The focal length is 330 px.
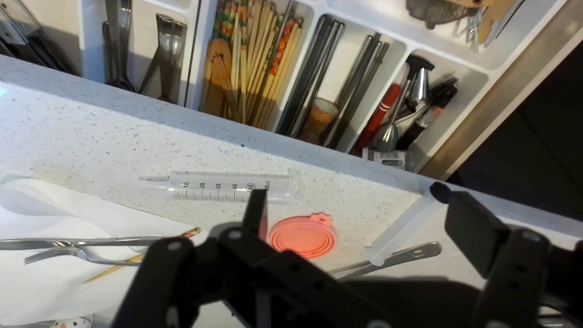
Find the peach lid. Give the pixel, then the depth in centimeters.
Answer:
[302,236], 45.6 centimeters

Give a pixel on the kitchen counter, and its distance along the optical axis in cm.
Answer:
[114,132], 34.4 cm

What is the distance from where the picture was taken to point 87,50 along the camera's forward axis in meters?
0.40

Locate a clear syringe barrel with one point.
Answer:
(230, 185)

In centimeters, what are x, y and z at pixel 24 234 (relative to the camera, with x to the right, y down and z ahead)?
(-36.4, 9.4, 45.1)

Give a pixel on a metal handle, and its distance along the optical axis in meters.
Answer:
(396, 261), 0.474 meters

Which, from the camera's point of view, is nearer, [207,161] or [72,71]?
[207,161]

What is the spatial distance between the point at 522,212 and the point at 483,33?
232 millimetres

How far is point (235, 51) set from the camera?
423 mm

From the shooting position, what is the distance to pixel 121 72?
0.45m

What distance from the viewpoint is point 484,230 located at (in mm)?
128

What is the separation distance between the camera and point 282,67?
44.6 cm

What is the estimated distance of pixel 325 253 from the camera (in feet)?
1.59

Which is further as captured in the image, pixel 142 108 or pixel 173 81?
pixel 173 81

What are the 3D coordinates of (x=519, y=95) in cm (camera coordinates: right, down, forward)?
(26.9, -8.3, 39.8)

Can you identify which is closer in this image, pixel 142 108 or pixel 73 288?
pixel 142 108

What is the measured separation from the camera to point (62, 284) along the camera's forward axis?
0.54 metres

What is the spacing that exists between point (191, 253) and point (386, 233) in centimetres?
38.2

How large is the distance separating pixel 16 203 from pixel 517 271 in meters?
0.51

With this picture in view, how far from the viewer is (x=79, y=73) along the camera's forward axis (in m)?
0.45

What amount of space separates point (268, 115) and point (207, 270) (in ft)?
1.34
